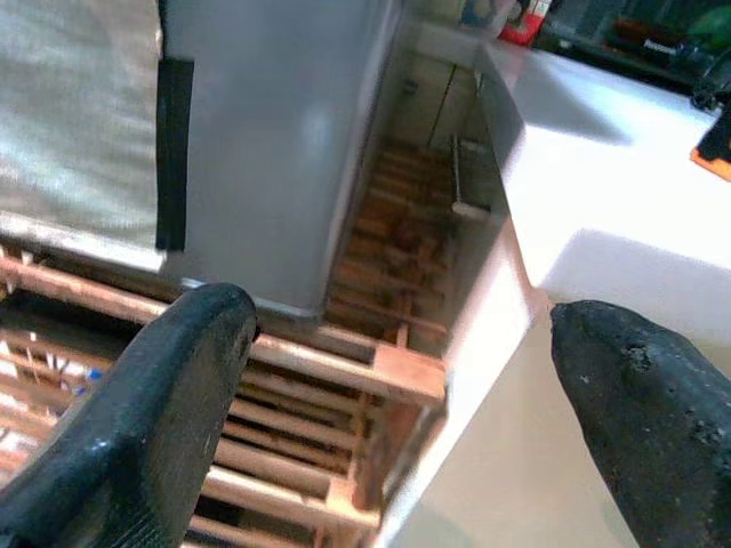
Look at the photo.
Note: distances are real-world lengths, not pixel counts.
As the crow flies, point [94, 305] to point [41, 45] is 0.16 meters.
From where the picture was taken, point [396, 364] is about 0.32 meters away.
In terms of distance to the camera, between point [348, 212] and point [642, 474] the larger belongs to point [348, 212].
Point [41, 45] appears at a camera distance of 0.22 meters.
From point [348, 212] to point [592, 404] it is 0.21 meters.
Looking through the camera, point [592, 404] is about 0.08 meters away.
